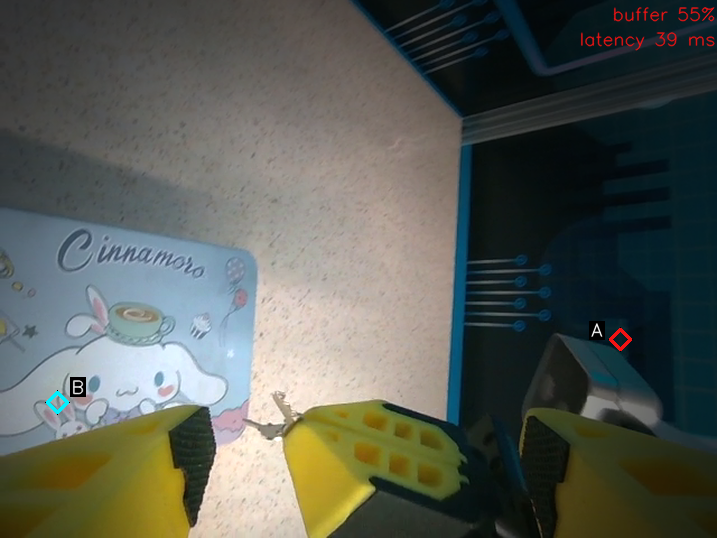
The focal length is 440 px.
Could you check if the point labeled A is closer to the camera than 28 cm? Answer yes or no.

No

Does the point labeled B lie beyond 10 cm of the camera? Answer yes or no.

Yes

